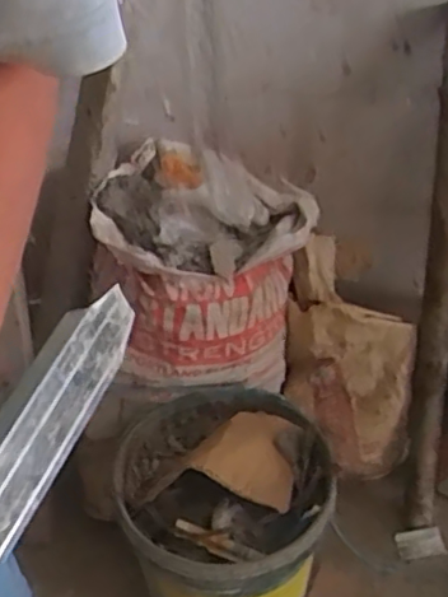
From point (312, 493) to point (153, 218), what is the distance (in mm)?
444

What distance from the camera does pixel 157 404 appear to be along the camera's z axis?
1.128 m

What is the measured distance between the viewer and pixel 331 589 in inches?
46.85

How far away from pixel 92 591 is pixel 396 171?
34.87 inches

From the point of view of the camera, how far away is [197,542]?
37.93 inches

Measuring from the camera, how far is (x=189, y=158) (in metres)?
1.139

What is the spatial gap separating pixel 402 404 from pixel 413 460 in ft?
0.390

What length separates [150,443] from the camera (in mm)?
1100

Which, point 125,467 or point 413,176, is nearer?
point 125,467

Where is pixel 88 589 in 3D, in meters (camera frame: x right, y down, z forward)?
(-0.238, 0.510, 1.258)

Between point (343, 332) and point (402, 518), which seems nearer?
point (343, 332)

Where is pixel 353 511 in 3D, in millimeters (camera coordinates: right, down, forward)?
(242, 399, 1351)

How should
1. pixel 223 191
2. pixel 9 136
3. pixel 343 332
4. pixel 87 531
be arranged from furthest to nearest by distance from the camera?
pixel 87 531 > pixel 343 332 > pixel 223 191 > pixel 9 136

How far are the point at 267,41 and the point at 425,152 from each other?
0.302 metres

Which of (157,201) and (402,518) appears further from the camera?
(402,518)

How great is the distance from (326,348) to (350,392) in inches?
3.98

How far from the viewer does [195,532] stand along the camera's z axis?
96.8 cm

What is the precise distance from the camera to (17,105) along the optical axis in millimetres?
322

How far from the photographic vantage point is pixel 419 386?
48.48 inches

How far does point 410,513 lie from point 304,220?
62.0 centimetres

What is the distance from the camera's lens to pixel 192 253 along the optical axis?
1018mm

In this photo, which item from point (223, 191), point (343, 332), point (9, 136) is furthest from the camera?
point (343, 332)

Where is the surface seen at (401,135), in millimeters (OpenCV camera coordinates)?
(284, -257, 1207)
